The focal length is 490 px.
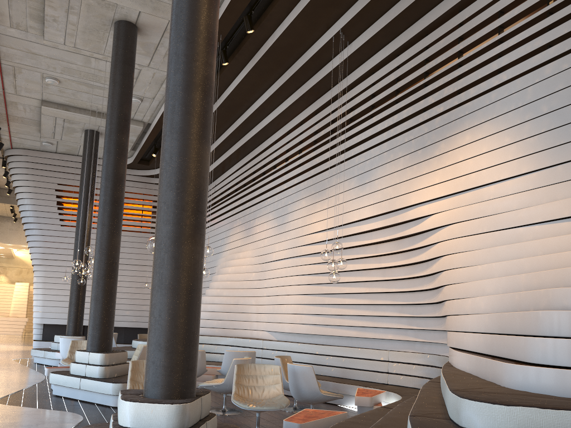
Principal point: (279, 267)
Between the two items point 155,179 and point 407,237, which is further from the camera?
point 155,179

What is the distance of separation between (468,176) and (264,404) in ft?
11.4

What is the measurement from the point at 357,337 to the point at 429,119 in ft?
12.1

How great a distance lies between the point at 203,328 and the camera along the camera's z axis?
11.0 meters

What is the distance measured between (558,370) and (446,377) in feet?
3.30

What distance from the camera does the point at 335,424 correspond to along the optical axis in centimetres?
449

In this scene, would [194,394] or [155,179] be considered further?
[155,179]

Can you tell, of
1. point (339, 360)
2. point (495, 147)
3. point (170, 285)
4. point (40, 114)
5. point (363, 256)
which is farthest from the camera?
point (40, 114)

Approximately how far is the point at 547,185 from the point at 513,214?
1.38ft

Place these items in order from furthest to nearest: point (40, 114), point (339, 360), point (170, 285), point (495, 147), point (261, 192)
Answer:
point (40, 114), point (261, 192), point (339, 360), point (495, 147), point (170, 285)

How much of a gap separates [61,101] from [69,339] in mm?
5540

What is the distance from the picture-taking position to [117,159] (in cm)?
770

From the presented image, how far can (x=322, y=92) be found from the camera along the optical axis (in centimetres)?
882

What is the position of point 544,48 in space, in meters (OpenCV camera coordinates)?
(2.68, -2.22, 4.98)

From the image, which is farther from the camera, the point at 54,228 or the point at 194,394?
the point at 54,228

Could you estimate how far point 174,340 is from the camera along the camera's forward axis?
3.46 meters

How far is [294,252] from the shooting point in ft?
30.7

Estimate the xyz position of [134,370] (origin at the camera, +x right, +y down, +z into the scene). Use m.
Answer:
(-1.68, 1.20, 5.68)

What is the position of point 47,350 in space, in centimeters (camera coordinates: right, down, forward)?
(-555, 200, 1172)

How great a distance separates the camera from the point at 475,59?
5699 millimetres

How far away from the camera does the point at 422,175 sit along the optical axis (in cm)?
637

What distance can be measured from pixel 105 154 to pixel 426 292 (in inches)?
209

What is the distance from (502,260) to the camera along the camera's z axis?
16.4ft
